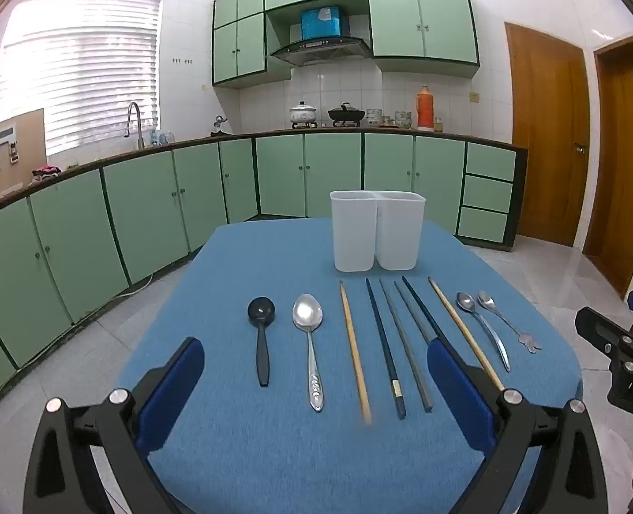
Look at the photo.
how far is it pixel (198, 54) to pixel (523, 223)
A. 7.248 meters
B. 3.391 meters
B

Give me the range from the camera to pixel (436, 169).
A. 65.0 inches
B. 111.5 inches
A

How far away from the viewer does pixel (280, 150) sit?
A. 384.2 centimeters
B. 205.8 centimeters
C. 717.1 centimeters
B

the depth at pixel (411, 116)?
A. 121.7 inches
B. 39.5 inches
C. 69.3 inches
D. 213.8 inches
C

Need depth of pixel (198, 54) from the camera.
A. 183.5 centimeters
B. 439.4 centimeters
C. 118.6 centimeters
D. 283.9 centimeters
A

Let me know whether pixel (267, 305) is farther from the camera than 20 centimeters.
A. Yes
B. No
A

